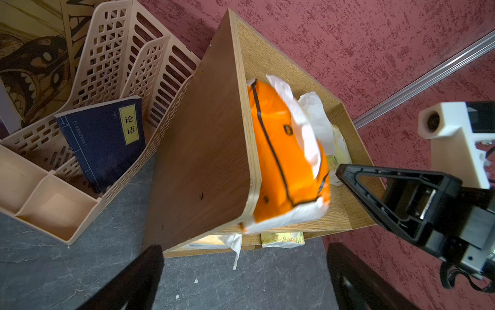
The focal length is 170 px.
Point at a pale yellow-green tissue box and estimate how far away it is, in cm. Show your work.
Pixel: (287, 240)
Edge pixels: (261, 241), (304, 239)
Span in pixels = sqrt((304 - 261)^2 + (241 - 239)^2) = 43 px
Actual span: about 9.6 cm
Depth = focal length * actual span / span in pixels = 170 * 9.6 / 43 = 38.0 cm
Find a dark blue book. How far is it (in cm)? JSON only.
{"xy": [102, 128], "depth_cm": 32.7}
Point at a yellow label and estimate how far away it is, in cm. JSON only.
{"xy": [128, 111], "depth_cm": 35.0}
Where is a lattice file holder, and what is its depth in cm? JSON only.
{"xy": [136, 59], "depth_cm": 30.0}
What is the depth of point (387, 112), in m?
0.748
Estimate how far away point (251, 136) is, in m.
0.144
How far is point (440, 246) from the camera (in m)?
0.148
